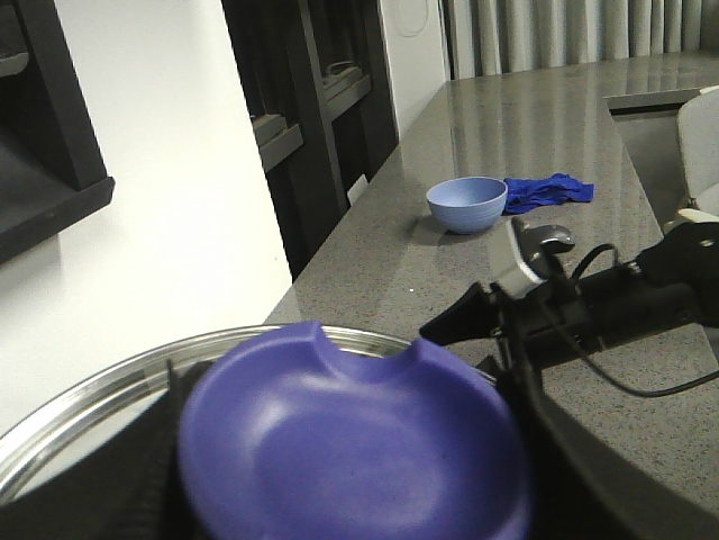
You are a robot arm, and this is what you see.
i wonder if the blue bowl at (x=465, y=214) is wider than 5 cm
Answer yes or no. yes
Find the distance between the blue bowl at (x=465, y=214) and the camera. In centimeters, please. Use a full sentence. The camera depth at the blue bowl at (x=465, y=214) is 95.2 cm.
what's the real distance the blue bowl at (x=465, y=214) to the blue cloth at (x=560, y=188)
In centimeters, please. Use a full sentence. Going straight from the blue bowl at (x=465, y=214) to the blue cloth at (x=560, y=188) covers 23.0 cm.
